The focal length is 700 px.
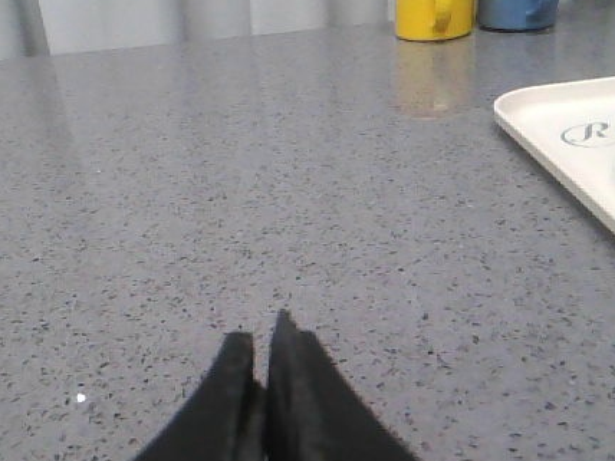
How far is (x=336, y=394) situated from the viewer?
96 millimetres

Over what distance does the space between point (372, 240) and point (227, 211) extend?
7.7cm

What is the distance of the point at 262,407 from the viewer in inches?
4.29

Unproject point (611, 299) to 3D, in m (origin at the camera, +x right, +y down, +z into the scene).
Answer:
(0.107, 0.024, 0.255)

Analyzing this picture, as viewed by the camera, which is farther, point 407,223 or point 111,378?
point 407,223

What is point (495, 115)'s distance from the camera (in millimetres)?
410

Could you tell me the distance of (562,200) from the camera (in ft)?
1.072

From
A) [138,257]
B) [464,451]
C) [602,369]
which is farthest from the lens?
[138,257]

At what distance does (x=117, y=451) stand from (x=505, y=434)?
11.0cm

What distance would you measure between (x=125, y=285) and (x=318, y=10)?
0.488 m

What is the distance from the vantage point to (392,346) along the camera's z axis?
239 millimetres

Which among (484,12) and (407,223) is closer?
(407,223)

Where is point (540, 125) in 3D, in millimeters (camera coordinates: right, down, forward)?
(133, -60, 409)

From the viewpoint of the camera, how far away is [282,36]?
0.686 m

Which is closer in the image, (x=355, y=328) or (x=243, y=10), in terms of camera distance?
(x=355, y=328)

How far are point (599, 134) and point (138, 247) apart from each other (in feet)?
0.824

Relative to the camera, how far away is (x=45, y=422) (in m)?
0.217

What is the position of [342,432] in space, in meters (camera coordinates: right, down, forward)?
(0.004, 0.024, 0.084)

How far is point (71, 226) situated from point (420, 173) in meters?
0.178

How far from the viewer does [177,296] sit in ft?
0.906

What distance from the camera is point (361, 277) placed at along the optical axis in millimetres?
279

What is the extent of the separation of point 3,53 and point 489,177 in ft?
1.756

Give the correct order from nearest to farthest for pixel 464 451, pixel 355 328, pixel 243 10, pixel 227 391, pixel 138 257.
pixel 227 391
pixel 464 451
pixel 355 328
pixel 138 257
pixel 243 10
